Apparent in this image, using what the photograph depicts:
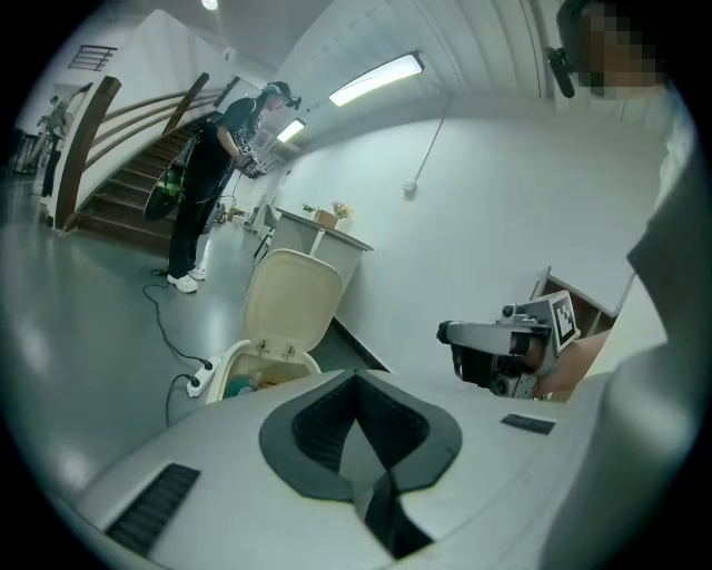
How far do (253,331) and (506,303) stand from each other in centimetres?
107.7

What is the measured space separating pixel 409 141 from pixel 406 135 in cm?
14.2

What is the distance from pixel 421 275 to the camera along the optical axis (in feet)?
3.500

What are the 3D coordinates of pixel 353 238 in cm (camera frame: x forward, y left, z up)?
(92.5, 1.8, 25.5)

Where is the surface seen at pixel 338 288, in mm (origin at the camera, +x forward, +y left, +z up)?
(369, 39, -11)

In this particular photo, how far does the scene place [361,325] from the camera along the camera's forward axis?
1.326 meters

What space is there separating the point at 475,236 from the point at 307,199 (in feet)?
7.951

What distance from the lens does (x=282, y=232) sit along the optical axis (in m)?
1.425

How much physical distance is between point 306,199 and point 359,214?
4.652 feet

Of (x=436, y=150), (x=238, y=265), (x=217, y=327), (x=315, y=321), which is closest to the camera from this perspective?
(x=315, y=321)

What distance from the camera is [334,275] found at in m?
0.356

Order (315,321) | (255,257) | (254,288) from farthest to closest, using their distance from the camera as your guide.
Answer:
(255,257), (315,321), (254,288)

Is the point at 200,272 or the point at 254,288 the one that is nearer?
the point at 254,288

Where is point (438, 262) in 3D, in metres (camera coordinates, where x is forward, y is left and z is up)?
(1.000, -0.525, 0.140)

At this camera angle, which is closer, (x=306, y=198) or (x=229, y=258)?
(x=229, y=258)

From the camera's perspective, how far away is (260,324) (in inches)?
13.27

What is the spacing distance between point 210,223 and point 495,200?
3665 mm

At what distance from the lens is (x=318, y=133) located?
280.7 cm

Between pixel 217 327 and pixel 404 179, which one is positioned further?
pixel 404 179

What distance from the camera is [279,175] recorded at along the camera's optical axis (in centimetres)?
422.8

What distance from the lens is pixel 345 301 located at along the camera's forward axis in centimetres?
148.9

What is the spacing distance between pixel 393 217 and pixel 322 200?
127.4cm

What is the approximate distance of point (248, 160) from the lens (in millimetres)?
810
